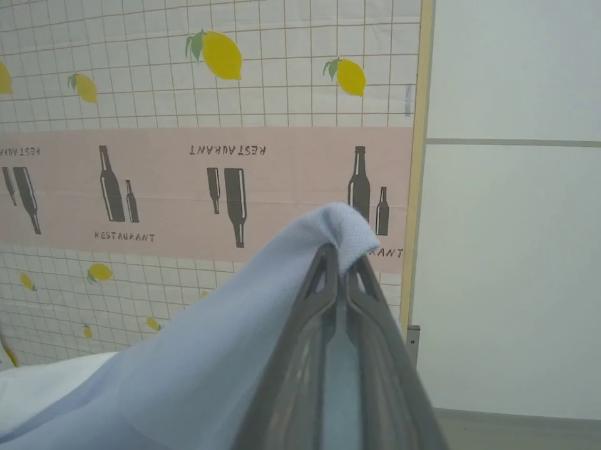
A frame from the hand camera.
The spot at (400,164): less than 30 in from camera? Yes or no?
yes
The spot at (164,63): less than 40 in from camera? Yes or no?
yes
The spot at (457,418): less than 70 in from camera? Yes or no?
yes
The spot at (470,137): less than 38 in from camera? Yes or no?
yes
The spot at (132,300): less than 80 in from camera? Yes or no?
yes
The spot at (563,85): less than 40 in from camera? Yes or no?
yes
